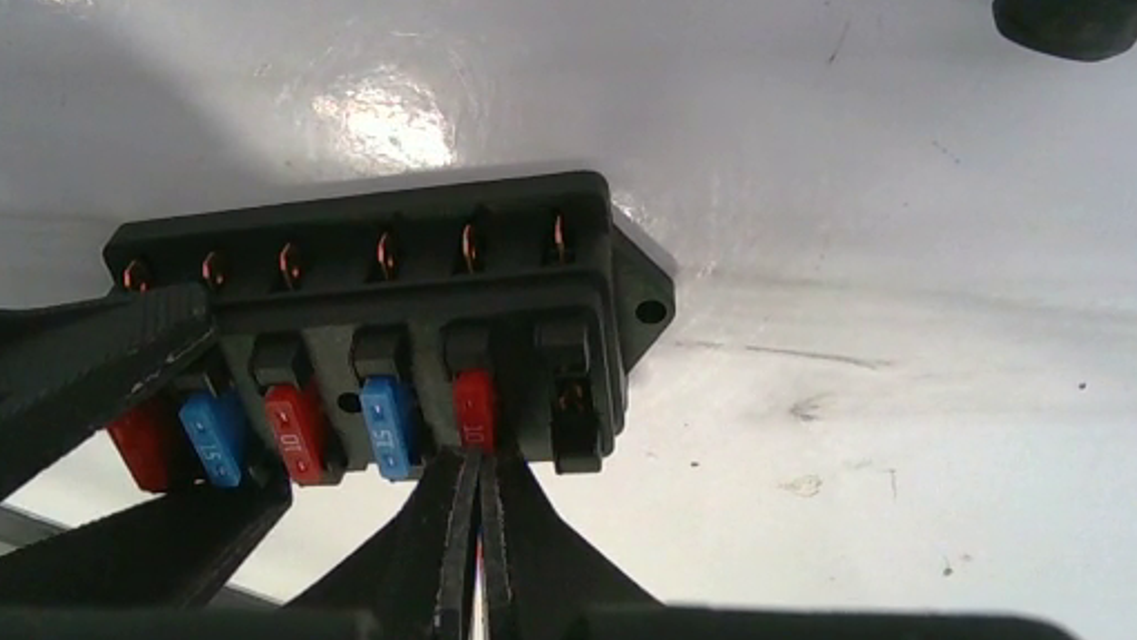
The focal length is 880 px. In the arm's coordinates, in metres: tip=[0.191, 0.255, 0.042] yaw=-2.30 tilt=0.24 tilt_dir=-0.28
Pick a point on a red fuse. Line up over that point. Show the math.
Red fuse: at (293, 411)
Where the gripper would land: (485, 336)
Offset right in the picture ≈ -0.028 m
Offset up in the picture ≈ 0.009 m, ignoring height (the point only appears below the landing spot because of the viewpoint)
Picture right, in the arm's axes = (cos(yaw), sin(yaw)) = (cos(-2.30), sin(-2.30)) = (-0.666, -0.746)
Picture up, in the arm's axes = (-sin(yaw), cos(yaw)) = (0.746, -0.666)
Move = offset right × picture right + offset up × picture up = -0.028 × (-0.666, -0.746) + 0.009 × (0.746, -0.666) = (0.025, 0.015) m
Target = tip + move = (0.191, 0.255) + (0.025, 0.015) = (0.216, 0.270) m
Distance to move = √(0.025² + 0.015²) = 0.029 m
Lined up before the move (within 0.02 m)? 0.029 ≥ 0.02, so no
